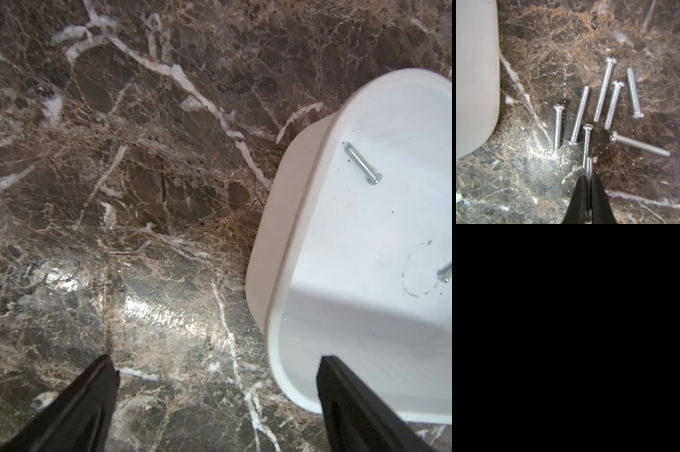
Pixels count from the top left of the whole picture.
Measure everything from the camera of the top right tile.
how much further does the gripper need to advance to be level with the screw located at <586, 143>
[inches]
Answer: About 0.6 in.
